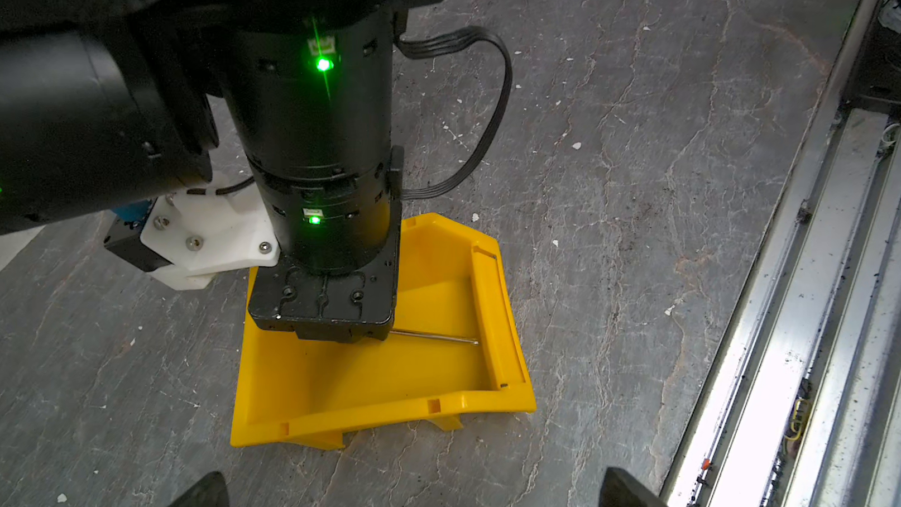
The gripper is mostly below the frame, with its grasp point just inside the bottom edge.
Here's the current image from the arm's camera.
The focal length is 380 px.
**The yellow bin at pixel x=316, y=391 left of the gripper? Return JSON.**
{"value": true}

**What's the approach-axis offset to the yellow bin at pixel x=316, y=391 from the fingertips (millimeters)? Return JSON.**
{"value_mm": 180}

